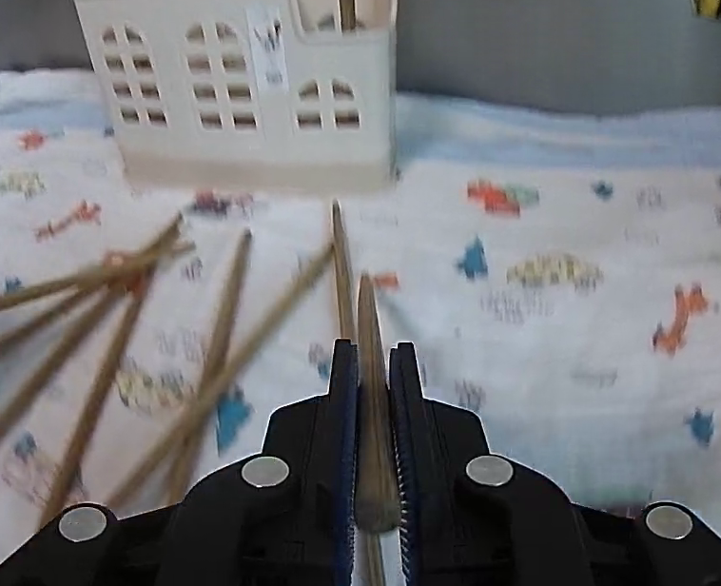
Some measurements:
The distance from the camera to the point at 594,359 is 264 millimeters.
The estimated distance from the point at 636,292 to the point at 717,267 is 62 millimeters.
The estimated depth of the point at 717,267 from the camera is 297 millimeters.
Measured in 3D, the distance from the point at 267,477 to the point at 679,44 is 443 millimeters.
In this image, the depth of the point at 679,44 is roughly 370 millimeters.
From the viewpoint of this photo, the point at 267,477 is 76 millimeters away.
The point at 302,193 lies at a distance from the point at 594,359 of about 201 millimeters.
